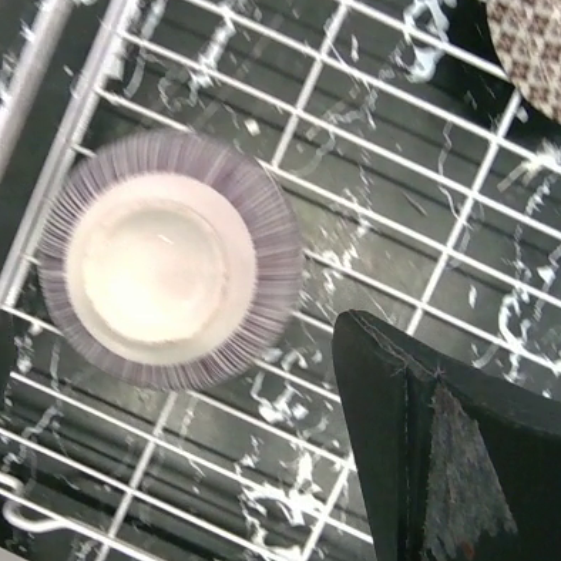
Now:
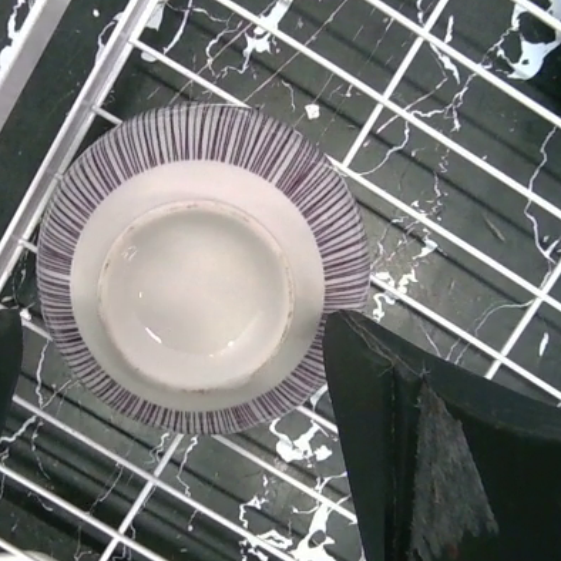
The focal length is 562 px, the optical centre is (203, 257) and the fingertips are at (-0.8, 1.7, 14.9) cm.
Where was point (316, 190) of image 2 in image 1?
[242, 184]
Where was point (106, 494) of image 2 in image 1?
[120, 466]
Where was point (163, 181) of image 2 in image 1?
[123, 190]
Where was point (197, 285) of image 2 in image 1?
[157, 264]
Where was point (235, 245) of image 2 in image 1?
[181, 231]
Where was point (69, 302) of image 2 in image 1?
[65, 293]
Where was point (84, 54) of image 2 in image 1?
[62, 104]
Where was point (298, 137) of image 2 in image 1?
[225, 147]
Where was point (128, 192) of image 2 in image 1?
[99, 202]
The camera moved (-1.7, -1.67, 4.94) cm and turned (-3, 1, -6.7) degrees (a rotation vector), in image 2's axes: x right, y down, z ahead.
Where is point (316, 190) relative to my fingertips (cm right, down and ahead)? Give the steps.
Match in image 1: (242, 184)
Lens distortion: small
Without the rotation = (242, 184) rotated by (3, -1, 6.7) degrees = (242, 159)
Parallax in x = 242 − 316 = -74 px
Pixels from centre = 242 − 203 = 39 px
Depth = (focal length × move right − pixels from centre × move ahead) / parallax = (562 × (-1.7) − 39 × 4.94) / (-74) = (-955.4 − 192.66) / (-74) = -1148.06 / (-74) = 15.5 cm
Right of the camera = (x − centre x) × depth / focal length = (316 − 203) × 15.5 / 562 = 3.1 cm
Down from the camera = (y − centre y) × depth / focal length = (190 − 257) × 15.5 / 562 = -1.8 cm
From the fingertips = (right, down, depth) − fingertips = (3.1, -1.8, 15.5) − (-0.8, 1.7, 14.9) = (3.9, -3.5, 0.6) cm
Would the fingertips close on that exact spot? no
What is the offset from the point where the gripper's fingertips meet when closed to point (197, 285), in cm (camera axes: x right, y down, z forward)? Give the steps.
Match in image 1: (157, 264)
Lens distortion: small
Without the rotation = (157, 264) rotated by (3, -1, 6.7) degrees = (148, 229)
Parallax in y = 229 − 285 = -56 px
Pixels from centre = 229 − 257 = -28 px
Depth = (focal length × move down − pixels from centre × move ahead) / parallax = (562 × (-1.67) − (-28) × 4.94) / (-56) = (-938.54 − (-138.32)) / (-56) = -800.22 / (-56) = 14.3 cm
Right of the camera = (x − centre x) × depth / focal length = (197 − 203) × 14.3 / 562 = -0.2 cm
Down from the camera = (y − centre y) × depth / focal length = (285 − 257) × 14.3 / 562 = 0.7 cm
From the fingertips = (right, down, depth) − fingertips = (-0.2, 0.7, 14.3) − (-0.8, 1.7, 14.9) = (0.6, -1.0, -0.6) cm
Would the fingertips close on that exact spot? maybe
